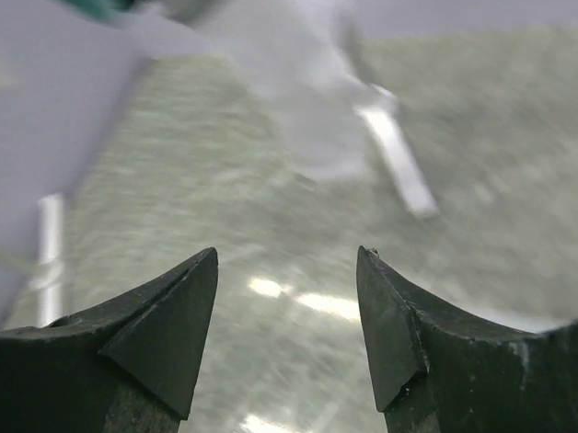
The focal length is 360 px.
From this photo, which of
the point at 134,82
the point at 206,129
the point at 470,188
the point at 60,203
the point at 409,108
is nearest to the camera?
the point at 470,188

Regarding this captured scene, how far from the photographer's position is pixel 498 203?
1.352ft

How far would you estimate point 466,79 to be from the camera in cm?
49.8

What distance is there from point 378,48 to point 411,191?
11.43 inches

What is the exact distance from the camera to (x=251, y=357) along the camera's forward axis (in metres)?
0.454

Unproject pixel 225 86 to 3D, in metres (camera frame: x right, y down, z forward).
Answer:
(-0.123, -0.254, 0.706)

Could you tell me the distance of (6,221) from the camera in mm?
689

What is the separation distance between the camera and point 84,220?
70.6 cm

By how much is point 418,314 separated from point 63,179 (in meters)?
0.858

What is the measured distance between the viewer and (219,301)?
507 millimetres

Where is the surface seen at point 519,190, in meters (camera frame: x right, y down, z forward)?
(0.267, -0.030, 0.408)

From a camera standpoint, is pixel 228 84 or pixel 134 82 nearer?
pixel 228 84

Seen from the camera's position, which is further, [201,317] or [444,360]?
[201,317]

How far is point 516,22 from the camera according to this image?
49.9cm

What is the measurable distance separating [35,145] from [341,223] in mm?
631

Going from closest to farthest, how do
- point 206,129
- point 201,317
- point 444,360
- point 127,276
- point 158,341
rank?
point 444,360
point 158,341
point 201,317
point 127,276
point 206,129

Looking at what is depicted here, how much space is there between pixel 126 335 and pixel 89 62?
2.912 feet

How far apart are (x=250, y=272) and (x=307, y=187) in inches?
5.79

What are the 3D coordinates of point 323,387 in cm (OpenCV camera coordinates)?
(3.9, 19.2, 40.5)

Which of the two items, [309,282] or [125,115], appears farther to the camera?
[125,115]

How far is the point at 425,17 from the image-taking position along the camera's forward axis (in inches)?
21.42

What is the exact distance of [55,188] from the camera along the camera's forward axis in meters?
0.757

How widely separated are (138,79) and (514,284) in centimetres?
86.4
